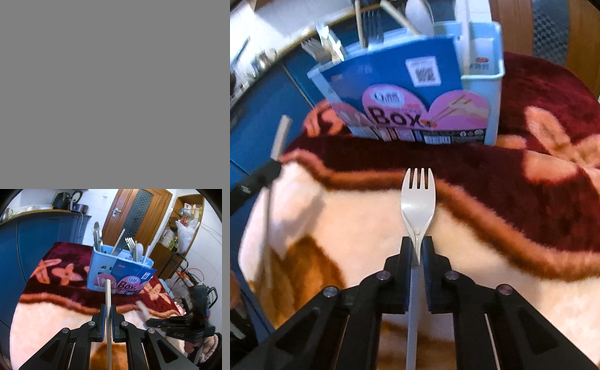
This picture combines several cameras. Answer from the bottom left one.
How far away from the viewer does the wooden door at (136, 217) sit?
about 1012 mm
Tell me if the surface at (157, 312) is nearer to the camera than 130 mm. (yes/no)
no
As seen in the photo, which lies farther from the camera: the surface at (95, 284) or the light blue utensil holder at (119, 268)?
the surface at (95, 284)
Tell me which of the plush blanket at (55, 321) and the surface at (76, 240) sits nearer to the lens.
the plush blanket at (55, 321)
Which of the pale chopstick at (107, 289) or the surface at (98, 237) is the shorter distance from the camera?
the pale chopstick at (107, 289)
